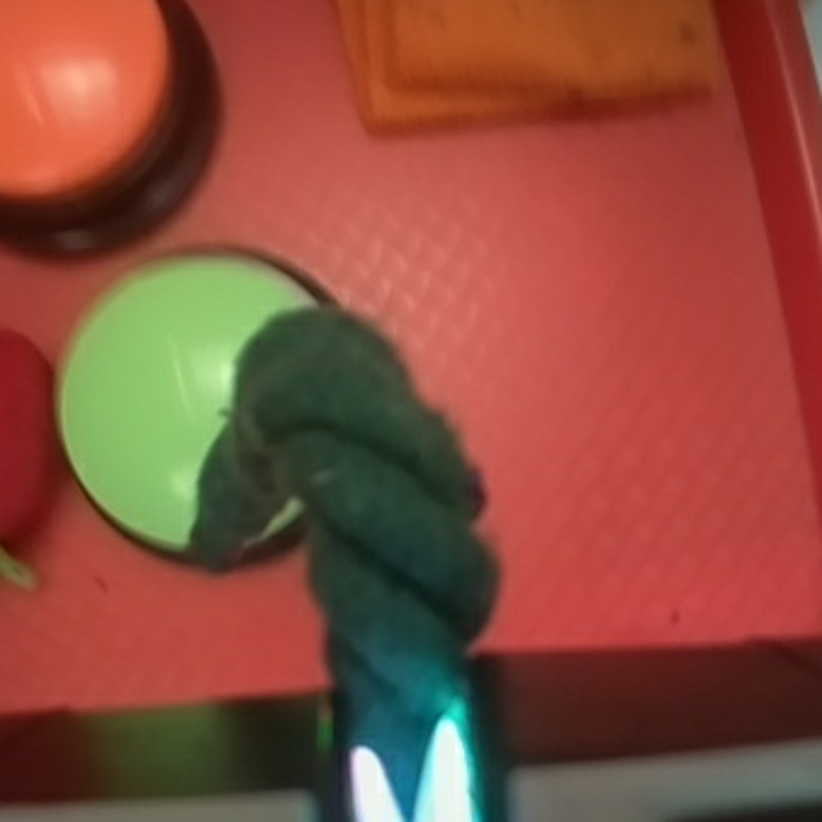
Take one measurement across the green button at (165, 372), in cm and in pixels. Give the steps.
Real size ≈ 6.8 cm
Endpoints: (98, 501), (228, 254)
Apparent size = √((228 − 98)² + (501 − 254)²) = 279 px
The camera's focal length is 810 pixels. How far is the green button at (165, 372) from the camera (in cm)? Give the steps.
Distance from the camera = focal length × real size ÷ apparent size = 810 × 6.8 ÷ 279 = 19.7 cm
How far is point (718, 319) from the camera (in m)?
0.23
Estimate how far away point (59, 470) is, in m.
0.21
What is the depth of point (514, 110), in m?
0.23
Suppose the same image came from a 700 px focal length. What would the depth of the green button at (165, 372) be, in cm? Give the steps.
Distance from the camera = focal length × real size ÷ apparent size = 700 × 6.8 ÷ 279 = 17.1 cm
